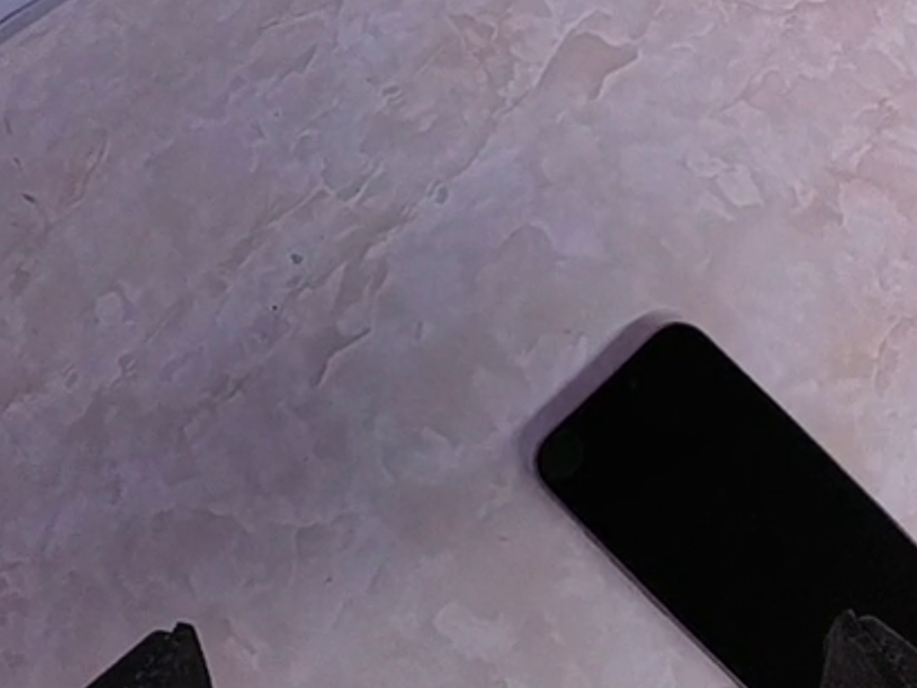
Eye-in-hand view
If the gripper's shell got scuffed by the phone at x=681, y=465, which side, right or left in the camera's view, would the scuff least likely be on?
left
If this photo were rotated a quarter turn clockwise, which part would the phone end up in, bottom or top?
bottom
